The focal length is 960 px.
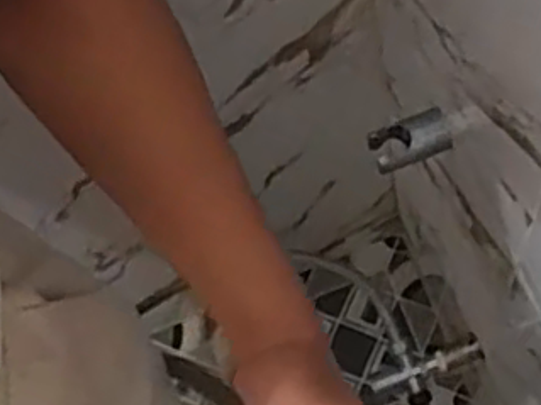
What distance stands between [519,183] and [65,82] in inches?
9.81

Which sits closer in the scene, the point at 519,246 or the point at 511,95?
the point at 511,95

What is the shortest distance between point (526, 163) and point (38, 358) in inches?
9.83

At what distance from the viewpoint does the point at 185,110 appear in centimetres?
40.2

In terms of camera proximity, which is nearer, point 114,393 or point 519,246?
point 114,393

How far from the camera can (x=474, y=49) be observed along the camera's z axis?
50.0cm

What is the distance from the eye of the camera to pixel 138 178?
408 millimetres

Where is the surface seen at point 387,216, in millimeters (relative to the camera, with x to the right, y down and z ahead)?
(147, 17, 1201)

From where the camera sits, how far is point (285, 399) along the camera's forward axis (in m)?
0.385

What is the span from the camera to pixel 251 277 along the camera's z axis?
0.412 metres

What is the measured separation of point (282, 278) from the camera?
41.3cm

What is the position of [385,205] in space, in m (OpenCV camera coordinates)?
(0.141, 0.004, 1.167)

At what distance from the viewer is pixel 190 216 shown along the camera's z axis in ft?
1.344

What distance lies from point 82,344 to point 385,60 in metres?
0.457

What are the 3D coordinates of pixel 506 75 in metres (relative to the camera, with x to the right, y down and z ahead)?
(0.113, -0.061, 0.451)

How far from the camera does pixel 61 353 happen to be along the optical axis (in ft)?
1.447

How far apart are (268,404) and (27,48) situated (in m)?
0.171

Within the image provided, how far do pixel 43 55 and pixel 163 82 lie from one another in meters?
0.048

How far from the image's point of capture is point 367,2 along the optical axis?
2.426ft

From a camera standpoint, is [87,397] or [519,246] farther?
[519,246]

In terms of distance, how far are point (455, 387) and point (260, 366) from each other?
2.808ft
